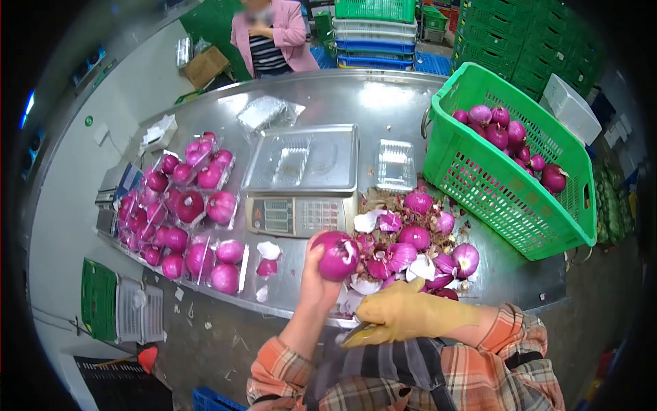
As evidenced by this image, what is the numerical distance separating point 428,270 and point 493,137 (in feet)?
1.575

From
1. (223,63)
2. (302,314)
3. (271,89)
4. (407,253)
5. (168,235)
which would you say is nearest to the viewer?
(302,314)

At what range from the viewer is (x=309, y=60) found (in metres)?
0.979

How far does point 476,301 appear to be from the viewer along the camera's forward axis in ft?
1.477

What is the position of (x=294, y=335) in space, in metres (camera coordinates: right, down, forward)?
(-0.063, 0.206, 0.296)

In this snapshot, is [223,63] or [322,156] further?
[223,63]

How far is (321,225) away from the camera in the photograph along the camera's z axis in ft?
1.875

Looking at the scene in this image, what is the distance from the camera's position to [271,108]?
0.698 meters

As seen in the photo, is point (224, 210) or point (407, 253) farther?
point (224, 210)

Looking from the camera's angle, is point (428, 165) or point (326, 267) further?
point (428, 165)

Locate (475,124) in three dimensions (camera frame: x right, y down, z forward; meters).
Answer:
(0.470, -0.280, 0.536)

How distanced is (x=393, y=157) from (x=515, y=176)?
0.414 meters

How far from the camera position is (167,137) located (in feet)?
3.033

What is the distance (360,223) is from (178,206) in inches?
22.43

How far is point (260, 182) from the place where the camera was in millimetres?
584

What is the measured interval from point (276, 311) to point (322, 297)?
0.247 m

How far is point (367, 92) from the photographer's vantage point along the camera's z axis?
0.882 m

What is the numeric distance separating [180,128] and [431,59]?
9.447 ft

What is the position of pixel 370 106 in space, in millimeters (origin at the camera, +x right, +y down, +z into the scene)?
(162, -451, 832)

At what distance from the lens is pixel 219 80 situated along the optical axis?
1.711m

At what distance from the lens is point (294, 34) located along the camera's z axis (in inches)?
30.02

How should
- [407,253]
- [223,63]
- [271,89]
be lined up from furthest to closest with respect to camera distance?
[223,63] → [271,89] → [407,253]

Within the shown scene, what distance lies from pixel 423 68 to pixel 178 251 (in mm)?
2833
